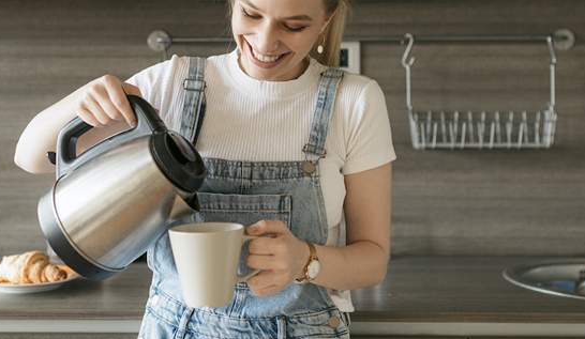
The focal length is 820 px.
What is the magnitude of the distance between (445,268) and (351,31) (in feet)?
2.05

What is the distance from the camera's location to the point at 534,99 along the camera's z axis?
6.66 feet

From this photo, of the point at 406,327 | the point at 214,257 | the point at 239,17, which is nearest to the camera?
the point at 214,257

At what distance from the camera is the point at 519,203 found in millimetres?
2050

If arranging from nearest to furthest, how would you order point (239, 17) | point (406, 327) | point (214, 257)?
point (214, 257) < point (239, 17) < point (406, 327)

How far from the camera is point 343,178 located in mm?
1287

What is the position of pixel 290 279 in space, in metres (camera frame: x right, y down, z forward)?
(0.00, 0.14, 1.06)

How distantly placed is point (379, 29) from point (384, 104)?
2.54 feet

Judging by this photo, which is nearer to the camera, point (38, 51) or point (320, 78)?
point (320, 78)

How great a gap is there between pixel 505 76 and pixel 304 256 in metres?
1.11

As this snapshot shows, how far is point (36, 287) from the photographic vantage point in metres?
1.62

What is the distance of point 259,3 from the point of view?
113 centimetres

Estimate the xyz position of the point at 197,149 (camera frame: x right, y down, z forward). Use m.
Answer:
(-0.15, -0.03, 1.27)

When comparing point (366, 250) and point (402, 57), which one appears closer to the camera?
point (366, 250)

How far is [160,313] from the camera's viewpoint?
51.1 inches

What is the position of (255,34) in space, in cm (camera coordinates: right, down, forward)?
(-5, -19, 114)

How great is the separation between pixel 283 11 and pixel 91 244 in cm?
41

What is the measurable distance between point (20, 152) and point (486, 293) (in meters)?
0.94

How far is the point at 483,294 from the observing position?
1.63 meters

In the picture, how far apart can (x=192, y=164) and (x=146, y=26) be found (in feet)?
3.60

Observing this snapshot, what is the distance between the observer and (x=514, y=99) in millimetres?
2031

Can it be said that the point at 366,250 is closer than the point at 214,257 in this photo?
No

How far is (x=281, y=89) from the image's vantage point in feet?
4.20
